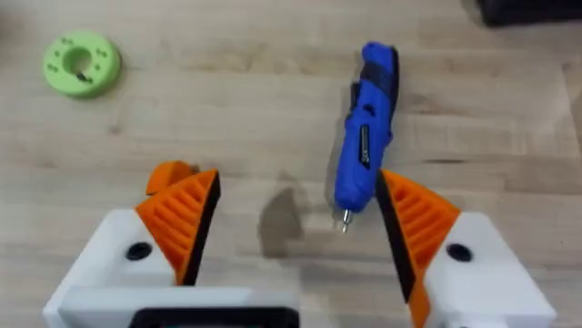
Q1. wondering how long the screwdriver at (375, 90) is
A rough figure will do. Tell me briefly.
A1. Roughly 0.20 m.

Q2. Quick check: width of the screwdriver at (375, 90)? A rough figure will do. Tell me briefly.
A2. Looks like 0.05 m.

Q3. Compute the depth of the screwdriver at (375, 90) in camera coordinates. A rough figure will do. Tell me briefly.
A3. 0.38 m.

